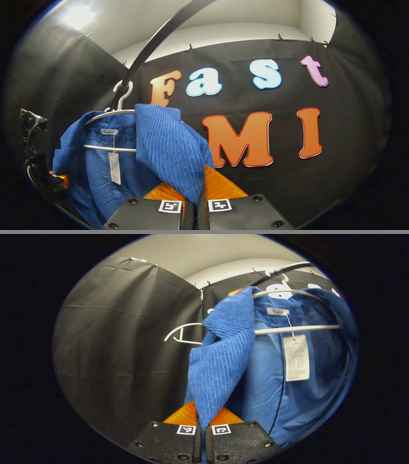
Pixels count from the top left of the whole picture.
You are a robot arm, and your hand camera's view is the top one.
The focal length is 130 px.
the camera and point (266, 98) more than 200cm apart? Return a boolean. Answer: false
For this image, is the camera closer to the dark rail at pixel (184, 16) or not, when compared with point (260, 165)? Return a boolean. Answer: true
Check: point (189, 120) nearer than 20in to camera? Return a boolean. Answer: false
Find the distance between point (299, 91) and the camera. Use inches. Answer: approximately 22.9in
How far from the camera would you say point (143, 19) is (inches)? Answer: approximately 57.4in
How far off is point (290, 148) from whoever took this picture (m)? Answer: approximately 0.512m
